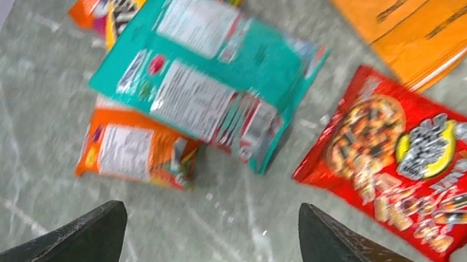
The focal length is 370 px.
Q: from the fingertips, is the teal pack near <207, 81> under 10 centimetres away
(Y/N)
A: N
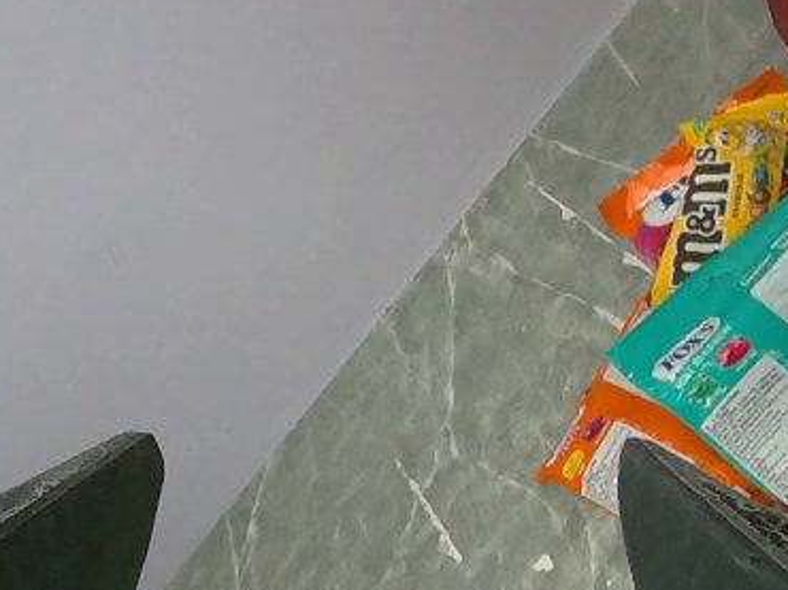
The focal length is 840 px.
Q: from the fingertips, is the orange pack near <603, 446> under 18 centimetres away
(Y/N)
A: N
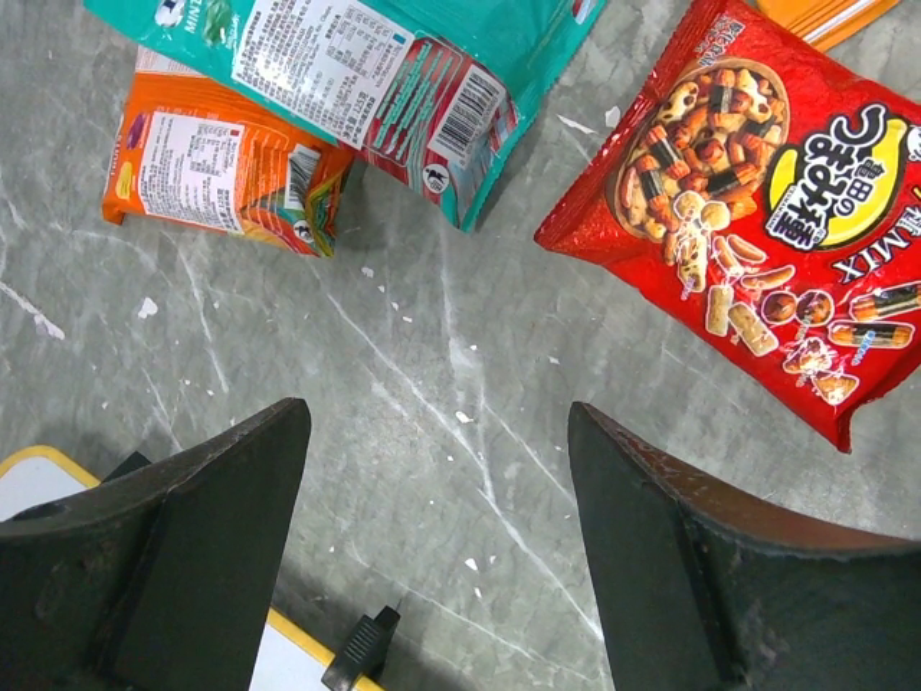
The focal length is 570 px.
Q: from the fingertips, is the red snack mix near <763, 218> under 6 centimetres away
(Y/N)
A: N
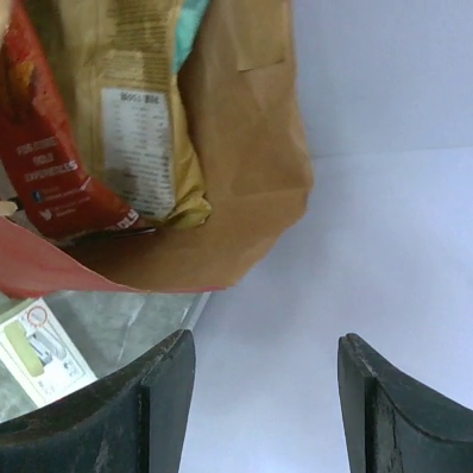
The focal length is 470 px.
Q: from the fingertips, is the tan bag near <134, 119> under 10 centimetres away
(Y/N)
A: N
